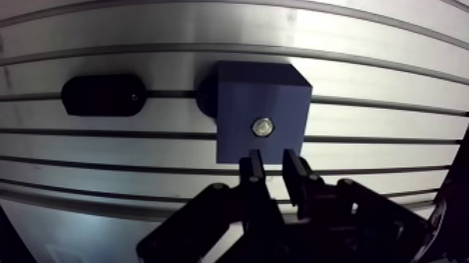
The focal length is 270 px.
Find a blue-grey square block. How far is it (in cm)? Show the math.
Pixel: (264, 89)
Opposite edges: (218, 112), (307, 112)
Span in pixels = 307 - 218 = 89 px
Real span: about 7.2 cm
Depth = focal length * real span / span in pixels = 270 * 7.2 / 89 = 21.8 cm
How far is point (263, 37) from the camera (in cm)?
24.8
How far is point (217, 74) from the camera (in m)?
0.263
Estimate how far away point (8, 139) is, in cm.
30.3
